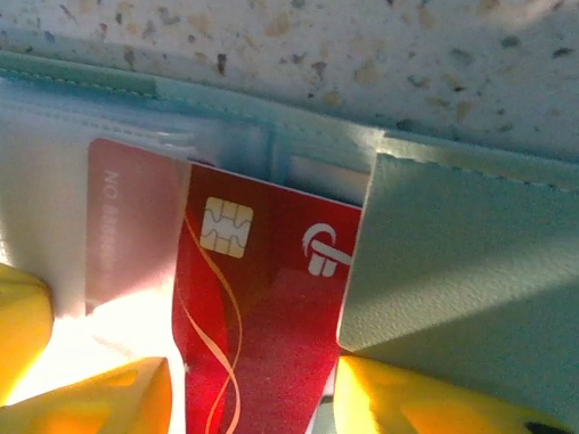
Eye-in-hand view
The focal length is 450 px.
delta to the red credit card at 264,248 (gripper frame): 0.2 cm right, 3.1 cm up and 0.1 cm forward
